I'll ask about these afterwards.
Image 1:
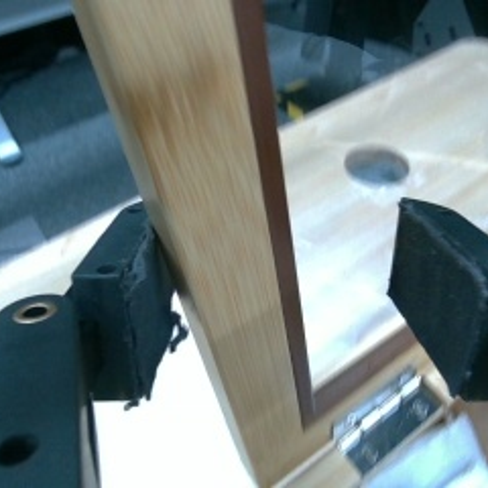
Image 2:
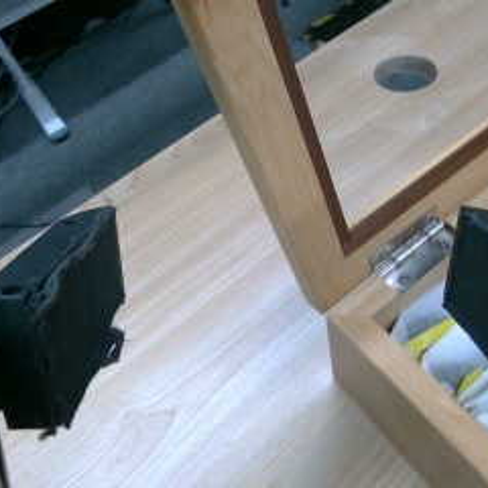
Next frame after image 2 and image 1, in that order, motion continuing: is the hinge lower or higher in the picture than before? Lower
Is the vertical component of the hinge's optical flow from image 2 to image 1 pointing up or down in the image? Down
